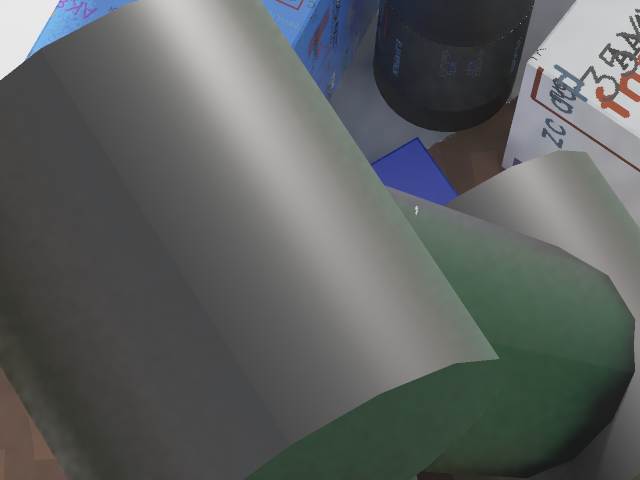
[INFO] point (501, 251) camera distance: 50.3 centimetres
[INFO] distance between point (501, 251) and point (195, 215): 12.2 centimetres
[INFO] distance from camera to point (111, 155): 39.7 centimetres
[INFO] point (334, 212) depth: 40.0 centimetres
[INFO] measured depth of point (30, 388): 41.0 centimetres
